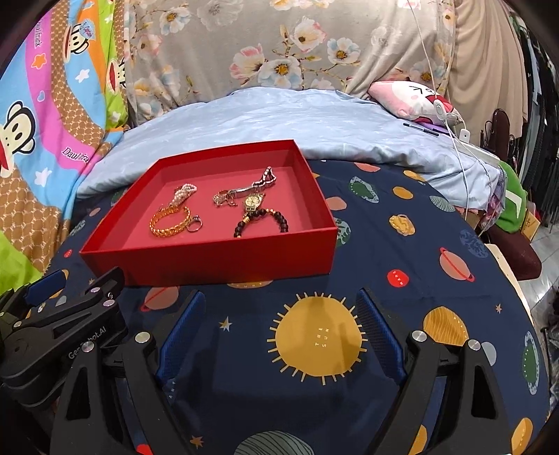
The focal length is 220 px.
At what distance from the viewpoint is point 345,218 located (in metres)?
0.240

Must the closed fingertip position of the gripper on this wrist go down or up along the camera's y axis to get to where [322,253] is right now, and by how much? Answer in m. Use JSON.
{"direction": "up", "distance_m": 0.023}

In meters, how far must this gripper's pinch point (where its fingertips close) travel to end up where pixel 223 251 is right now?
0.054

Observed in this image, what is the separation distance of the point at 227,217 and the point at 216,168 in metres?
0.138

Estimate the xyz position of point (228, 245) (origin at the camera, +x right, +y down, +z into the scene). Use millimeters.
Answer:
(-36, 7, 148)

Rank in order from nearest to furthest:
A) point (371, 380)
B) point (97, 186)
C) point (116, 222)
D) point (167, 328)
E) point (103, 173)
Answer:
point (167, 328), point (371, 380), point (116, 222), point (97, 186), point (103, 173)

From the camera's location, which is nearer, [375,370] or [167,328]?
[167,328]

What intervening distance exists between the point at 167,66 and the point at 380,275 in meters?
1.225

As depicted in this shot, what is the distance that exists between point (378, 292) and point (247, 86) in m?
1.113

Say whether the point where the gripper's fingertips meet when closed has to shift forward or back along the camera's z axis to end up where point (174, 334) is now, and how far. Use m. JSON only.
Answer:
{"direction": "back", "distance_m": 0.054}

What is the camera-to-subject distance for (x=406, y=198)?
27.3 cm

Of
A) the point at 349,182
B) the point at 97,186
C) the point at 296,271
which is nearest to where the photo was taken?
the point at 296,271

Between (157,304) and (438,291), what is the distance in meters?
0.252

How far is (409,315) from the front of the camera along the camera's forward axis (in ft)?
0.462

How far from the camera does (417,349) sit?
0.199ft

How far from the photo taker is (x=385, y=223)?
9.08 inches

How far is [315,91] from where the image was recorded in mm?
905

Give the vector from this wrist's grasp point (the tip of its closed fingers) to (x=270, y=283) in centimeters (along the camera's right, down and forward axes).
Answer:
(-0.9, 0.3, 4.6)

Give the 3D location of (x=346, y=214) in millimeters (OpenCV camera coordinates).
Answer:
(77, -25, 246)

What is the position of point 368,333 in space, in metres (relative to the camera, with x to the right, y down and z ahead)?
(0.044, 0.048, 0.094)

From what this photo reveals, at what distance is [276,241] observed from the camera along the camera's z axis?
0.490ft

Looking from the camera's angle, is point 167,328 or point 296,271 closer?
point 167,328

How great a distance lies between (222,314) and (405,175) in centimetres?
37.0

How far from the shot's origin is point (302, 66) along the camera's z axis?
0.818m

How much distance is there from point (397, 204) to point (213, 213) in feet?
0.797

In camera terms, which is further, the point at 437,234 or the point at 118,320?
the point at 437,234

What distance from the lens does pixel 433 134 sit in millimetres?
547
